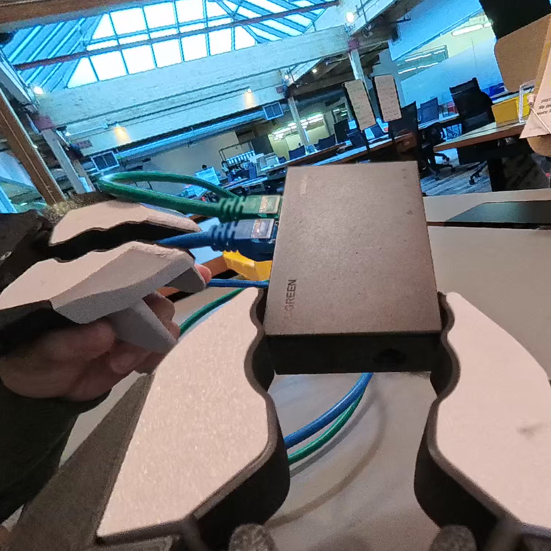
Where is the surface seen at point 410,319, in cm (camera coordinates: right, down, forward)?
(4.0, 1.3, 10.7)

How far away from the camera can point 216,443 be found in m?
0.075

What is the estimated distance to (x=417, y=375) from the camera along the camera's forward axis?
27.2 cm

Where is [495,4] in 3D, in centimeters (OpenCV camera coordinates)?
(95.7, -114.3, 167.2)

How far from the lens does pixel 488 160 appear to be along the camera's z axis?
2.306 meters

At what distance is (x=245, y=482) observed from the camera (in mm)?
66

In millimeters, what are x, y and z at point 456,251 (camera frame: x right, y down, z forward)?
(239, -29, 484)

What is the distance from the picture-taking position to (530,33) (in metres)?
1.610

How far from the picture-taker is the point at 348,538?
175 millimetres

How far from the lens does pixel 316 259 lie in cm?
13.0

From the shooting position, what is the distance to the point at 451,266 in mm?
443

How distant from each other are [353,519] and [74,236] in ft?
0.621

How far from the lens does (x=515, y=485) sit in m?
0.057
